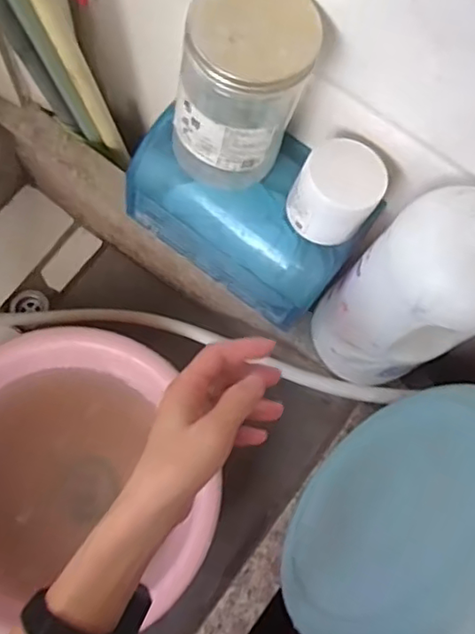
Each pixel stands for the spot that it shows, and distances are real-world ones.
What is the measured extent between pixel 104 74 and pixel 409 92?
1.272 ft

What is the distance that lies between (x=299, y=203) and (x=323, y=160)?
0.128ft

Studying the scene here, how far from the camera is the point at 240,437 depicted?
0.432m

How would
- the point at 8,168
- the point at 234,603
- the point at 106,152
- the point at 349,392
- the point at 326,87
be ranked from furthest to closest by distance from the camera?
1. the point at 8,168
2. the point at 106,152
3. the point at 349,392
4. the point at 234,603
5. the point at 326,87

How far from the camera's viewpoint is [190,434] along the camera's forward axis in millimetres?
374

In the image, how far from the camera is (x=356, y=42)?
1.541ft

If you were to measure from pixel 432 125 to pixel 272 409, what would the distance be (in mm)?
252

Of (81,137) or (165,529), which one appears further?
(81,137)

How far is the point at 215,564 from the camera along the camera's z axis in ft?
2.476

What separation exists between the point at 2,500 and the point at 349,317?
443 mm

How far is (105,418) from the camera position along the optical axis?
2.367ft

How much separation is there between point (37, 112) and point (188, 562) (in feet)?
1.743

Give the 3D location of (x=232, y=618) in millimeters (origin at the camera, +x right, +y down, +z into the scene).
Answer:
(-5, 292, 579)

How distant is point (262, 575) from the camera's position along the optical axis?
1.951 ft

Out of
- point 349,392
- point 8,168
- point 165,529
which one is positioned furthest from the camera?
point 8,168

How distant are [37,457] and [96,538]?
37.2 cm

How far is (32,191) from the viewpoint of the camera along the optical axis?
88.1 centimetres

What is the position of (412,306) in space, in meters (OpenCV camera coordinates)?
(0.133, -0.008, 0.482)

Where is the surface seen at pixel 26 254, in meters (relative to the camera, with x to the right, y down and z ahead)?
(-0.314, -0.093, 0.886)

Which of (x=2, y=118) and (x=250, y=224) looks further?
(x=2, y=118)

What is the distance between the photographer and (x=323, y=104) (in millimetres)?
545

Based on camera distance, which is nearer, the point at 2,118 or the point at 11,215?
the point at 2,118

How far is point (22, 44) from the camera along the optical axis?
0.584 m
